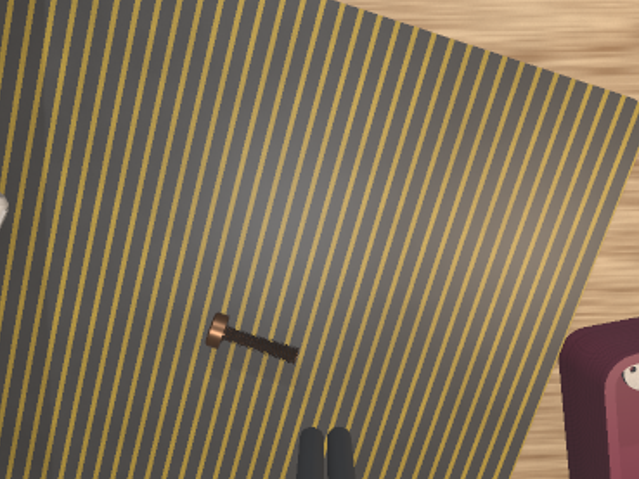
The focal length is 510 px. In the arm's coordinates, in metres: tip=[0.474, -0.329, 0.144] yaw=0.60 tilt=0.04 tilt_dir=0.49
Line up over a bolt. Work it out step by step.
Bolt: pixel (248, 339)
Spot straight below the gripper: (313, 310)
Error right in the image ≈ -0.035 m
Error up in the image ≈ -0.012 m
Image right, in the arm's axes = (cos(yaw), sin(yaw)) = (cos(0.60), sin(0.60)) = (0.825, 0.565)
Image up, in the arm's axes = (-sin(yaw), cos(yaw)) = (-0.565, 0.825)
Move = error right × image right + error up × image up = -0.035 × (0.825, 0.565) + (-0.012) × (-0.565, 0.825) = (-0.022, -0.030) m
Target = tip + move = (0.474, -0.329) + (-0.022, -0.030) = (0.452, -0.359) m
Distance to move = √((-0.022)² + (-0.030)²) = 0.037 m
Already lined up (within 0.02 m)? 0.037 ≥ 0.02, so no
